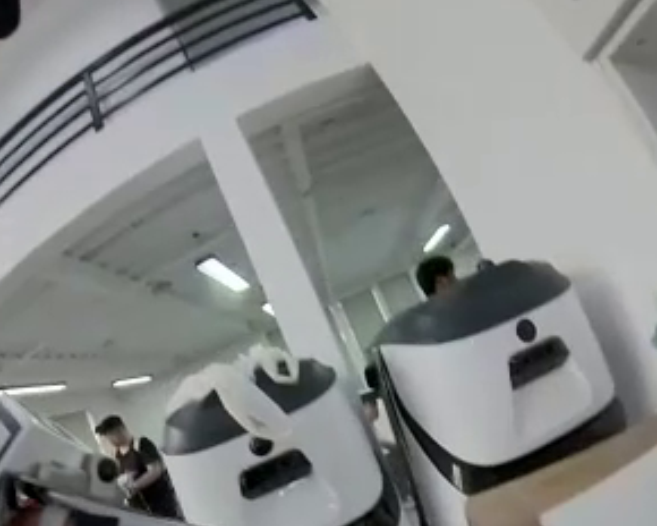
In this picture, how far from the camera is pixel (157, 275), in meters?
Roughly 3.389 meters.
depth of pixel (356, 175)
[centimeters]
Roughly 351.4 centimeters.
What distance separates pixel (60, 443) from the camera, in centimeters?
Roughly 15.6 centimeters.
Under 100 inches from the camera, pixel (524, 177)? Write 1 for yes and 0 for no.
1
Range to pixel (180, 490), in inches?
Roughly 25.1 inches.
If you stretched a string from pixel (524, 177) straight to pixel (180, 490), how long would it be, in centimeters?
Roughly 137.6 centimeters.
